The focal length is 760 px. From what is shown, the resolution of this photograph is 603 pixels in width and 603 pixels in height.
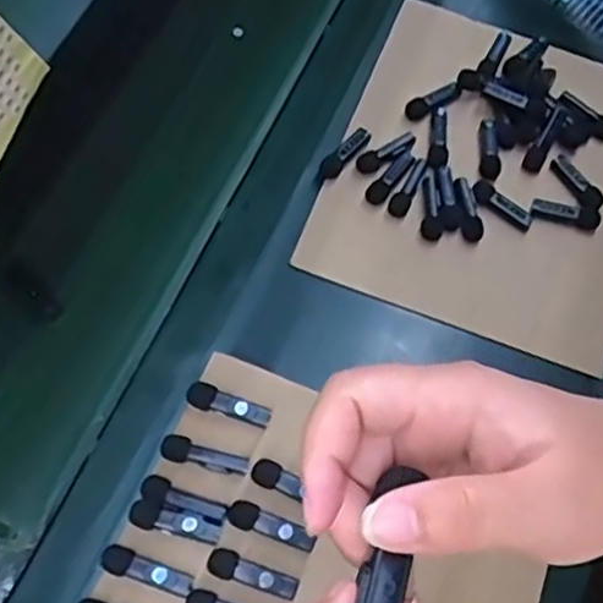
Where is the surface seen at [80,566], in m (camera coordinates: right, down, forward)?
(-0.166, 0.200, 0.571)

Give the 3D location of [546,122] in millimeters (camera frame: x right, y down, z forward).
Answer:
(244, -178, 752)

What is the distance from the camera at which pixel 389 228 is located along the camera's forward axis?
703 mm

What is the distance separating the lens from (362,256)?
2.246 feet

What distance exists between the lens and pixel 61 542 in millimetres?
580

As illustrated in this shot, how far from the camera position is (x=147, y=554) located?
53.1 cm

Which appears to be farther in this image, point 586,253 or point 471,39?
point 471,39

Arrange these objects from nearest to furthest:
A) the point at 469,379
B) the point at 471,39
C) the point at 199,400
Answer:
the point at 469,379, the point at 199,400, the point at 471,39

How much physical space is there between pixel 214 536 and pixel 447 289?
0.30 metres

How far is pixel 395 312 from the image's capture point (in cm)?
67.7

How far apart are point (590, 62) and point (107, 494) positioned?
64.5 centimetres

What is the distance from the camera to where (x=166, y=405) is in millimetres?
623

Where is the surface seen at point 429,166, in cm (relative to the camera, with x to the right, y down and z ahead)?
(12.3, -12.9, 72.7)

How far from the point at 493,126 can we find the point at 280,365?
1.074ft

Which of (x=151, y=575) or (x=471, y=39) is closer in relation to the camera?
(x=151, y=575)

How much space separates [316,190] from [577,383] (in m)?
0.30

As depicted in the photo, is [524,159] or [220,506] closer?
[220,506]

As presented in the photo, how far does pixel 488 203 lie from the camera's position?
71.0 centimetres

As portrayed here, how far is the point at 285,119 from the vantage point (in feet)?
2.52

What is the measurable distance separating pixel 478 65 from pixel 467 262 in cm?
22.5

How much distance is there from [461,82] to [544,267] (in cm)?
21.2

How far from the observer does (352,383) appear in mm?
227

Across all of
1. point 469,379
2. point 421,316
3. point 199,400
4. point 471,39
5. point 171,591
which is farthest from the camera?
point 471,39
